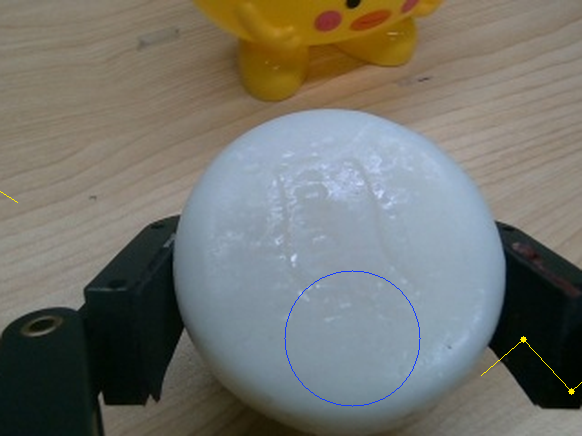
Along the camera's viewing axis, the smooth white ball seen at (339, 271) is 6.3 cm out.
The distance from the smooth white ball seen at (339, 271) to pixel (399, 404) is 2.2 cm.
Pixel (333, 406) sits 5.8 cm from the camera.
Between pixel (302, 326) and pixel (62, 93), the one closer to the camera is pixel (302, 326).
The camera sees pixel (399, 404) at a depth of 5.9 cm.
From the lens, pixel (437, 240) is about 6.6 cm away.
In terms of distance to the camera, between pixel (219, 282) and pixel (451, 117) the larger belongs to pixel (451, 117).
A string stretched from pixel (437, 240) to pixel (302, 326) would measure 2.6 cm.
